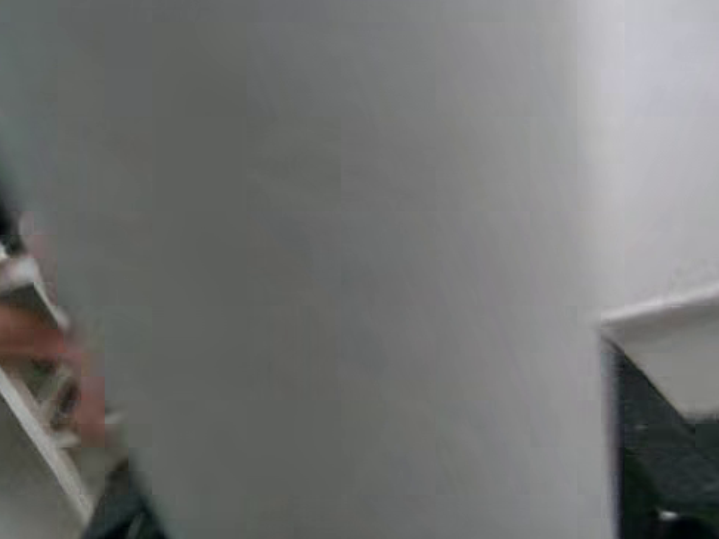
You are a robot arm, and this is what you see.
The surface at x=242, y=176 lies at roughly 4.8 centimeters from the camera.
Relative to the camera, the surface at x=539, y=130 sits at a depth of 4.8 centimeters.
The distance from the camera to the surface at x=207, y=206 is 4.8 centimeters.
